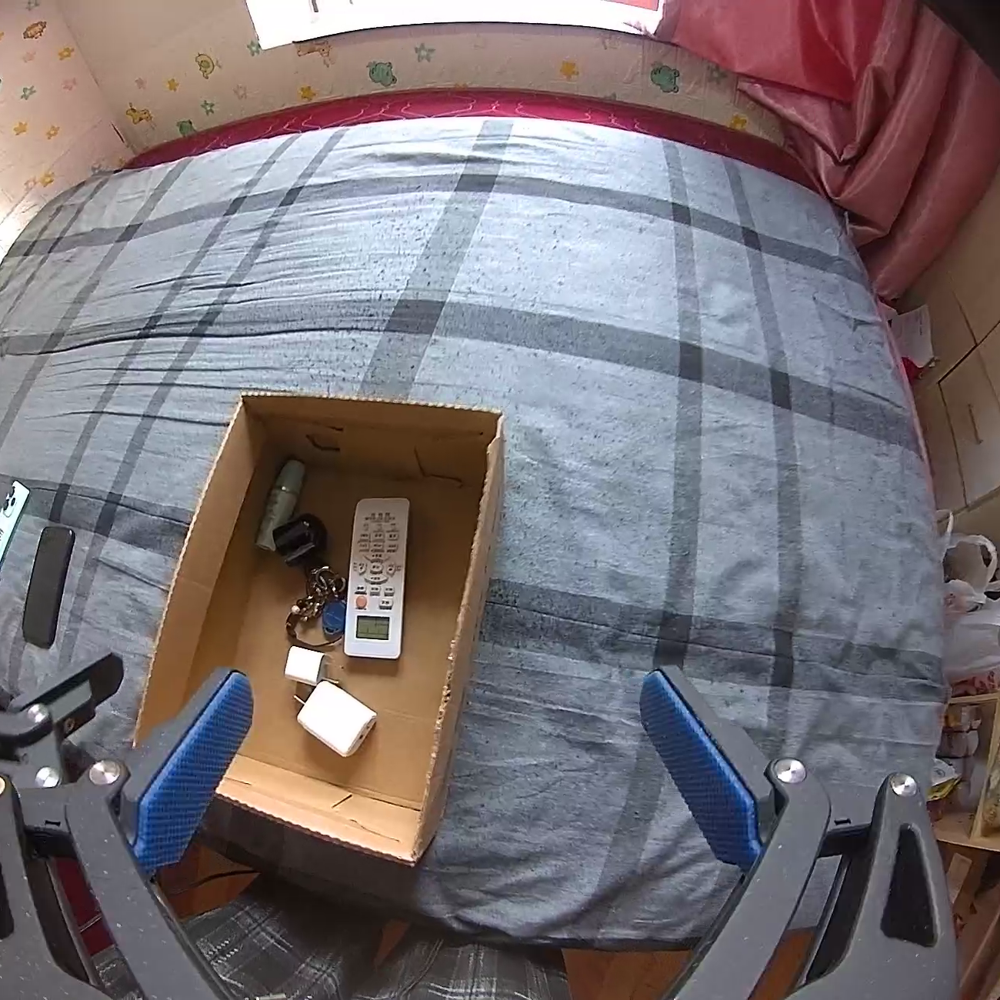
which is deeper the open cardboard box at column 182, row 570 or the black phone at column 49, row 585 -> The black phone.
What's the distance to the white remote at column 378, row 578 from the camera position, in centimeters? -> ~38.3 centimeters.
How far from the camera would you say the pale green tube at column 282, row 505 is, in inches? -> ~16.5 inches.
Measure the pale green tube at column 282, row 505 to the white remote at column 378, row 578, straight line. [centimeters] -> ~12.0 centimeters.
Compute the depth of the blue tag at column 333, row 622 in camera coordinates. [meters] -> ~0.391 meters.
